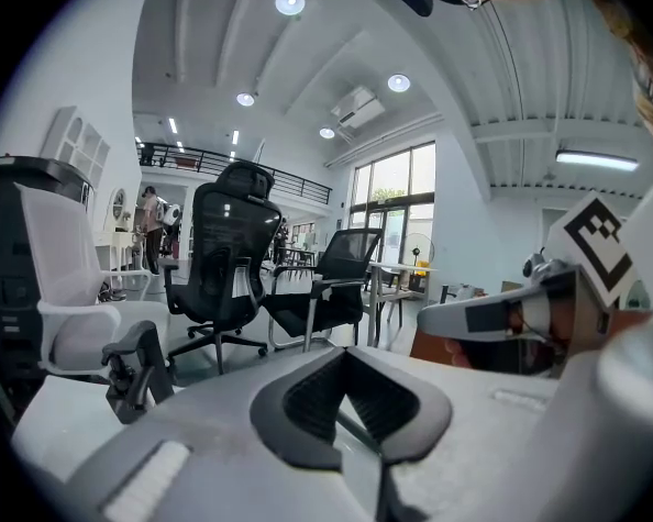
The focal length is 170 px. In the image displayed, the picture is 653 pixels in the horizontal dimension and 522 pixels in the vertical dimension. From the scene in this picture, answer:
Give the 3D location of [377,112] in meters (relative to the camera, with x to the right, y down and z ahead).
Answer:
(1.335, -4.145, 3.549)

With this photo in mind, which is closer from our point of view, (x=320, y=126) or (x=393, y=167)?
(x=393, y=167)

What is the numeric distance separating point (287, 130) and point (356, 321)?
6503mm

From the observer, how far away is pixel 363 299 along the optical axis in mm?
1088

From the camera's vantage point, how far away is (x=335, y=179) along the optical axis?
6002mm

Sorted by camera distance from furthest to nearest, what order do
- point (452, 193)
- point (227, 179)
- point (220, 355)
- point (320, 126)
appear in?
point (320, 126), point (452, 193), point (220, 355), point (227, 179)

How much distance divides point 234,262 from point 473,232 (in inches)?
155.09

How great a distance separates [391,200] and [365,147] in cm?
191.4

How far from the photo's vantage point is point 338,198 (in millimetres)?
5872

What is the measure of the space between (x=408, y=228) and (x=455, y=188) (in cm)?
153.1

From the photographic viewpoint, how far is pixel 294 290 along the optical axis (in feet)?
9.66

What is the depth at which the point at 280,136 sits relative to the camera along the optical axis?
16.015 feet

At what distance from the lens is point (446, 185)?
3002 mm

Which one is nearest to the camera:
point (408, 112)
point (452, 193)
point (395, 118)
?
point (452, 193)

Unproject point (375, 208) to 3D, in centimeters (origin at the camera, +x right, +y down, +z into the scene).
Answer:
(149.3, -163.7, 483.2)

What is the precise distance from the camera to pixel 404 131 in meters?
3.46

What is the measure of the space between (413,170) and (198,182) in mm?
6226

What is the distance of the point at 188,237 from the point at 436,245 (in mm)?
6749

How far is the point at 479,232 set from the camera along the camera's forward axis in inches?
99.16

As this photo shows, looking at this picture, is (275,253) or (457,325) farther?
(275,253)

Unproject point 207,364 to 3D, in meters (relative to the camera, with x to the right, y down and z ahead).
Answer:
(-0.748, 0.633, 0.818)

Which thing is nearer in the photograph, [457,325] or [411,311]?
[457,325]

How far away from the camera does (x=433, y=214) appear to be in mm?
3286
